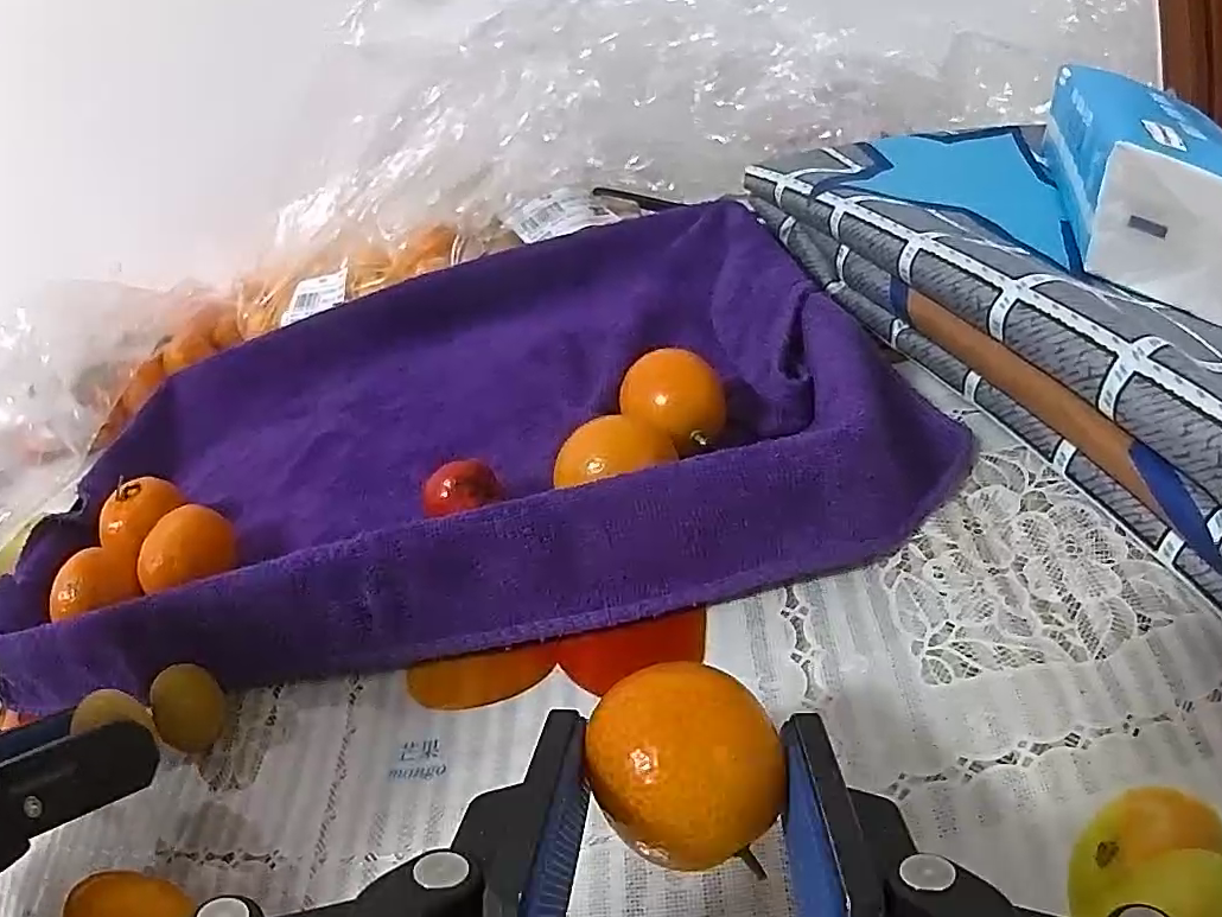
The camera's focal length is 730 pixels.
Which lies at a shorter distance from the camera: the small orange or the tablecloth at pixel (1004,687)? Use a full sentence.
Between the small orange and the tablecloth, the one closer to the camera is the small orange.
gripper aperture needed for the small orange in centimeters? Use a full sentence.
A gripper closing on the small orange needs an opening of about 2.9 centimeters.
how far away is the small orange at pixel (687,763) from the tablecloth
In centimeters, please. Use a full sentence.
The segment joining the tablecloth and the small orange has a length of 8.6 centimeters.
